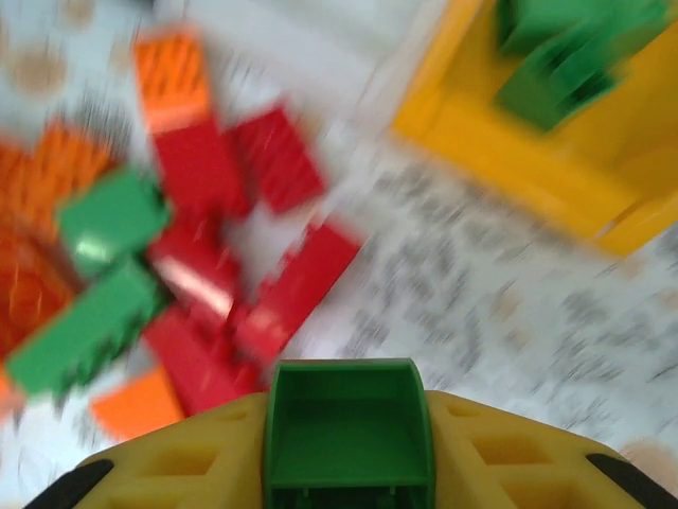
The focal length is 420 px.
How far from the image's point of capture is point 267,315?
0.170m

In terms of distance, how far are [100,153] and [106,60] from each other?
6.3cm

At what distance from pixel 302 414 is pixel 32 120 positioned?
8.55 inches

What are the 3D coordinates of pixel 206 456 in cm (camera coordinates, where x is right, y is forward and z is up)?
(-2.3, 7.0, -3.5)

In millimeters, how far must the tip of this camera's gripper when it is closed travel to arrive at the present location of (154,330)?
107

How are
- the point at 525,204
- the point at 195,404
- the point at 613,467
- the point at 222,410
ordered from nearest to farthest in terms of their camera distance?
1. the point at 613,467
2. the point at 222,410
3. the point at 195,404
4. the point at 525,204

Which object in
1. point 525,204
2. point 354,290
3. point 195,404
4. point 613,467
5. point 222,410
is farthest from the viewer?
point 354,290

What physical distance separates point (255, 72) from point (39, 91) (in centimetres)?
11.2

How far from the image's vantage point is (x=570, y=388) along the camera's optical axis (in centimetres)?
20.2

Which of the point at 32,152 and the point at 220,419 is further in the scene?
the point at 32,152

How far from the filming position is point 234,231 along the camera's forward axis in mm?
205

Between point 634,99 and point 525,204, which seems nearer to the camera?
point 525,204

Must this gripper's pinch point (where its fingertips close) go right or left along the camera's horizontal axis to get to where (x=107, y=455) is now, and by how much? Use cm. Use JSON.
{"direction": "left", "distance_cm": 3.9}

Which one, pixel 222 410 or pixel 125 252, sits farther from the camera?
pixel 125 252

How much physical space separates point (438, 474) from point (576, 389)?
0.533 feet

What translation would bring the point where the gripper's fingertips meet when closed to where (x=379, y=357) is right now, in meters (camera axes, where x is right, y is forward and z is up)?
(0.017, 0.107, -0.014)

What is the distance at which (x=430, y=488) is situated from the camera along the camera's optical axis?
7.3 cm

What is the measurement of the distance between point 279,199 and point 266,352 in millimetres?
67

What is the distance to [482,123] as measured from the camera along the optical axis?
0.561 feet

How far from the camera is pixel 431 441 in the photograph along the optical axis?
0.253ft

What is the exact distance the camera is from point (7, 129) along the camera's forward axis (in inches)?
8.18

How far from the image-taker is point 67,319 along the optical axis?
0.544 feet

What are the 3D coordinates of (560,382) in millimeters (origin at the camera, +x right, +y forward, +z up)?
(108, 202, -63)

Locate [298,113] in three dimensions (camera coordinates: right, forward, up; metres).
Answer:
(-0.023, 0.216, 0.073)

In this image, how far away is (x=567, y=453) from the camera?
2.49 inches

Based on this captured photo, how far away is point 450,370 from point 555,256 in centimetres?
8.0

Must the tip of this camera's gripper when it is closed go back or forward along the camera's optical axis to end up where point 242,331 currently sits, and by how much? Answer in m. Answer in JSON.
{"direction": "forward", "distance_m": 0.075}
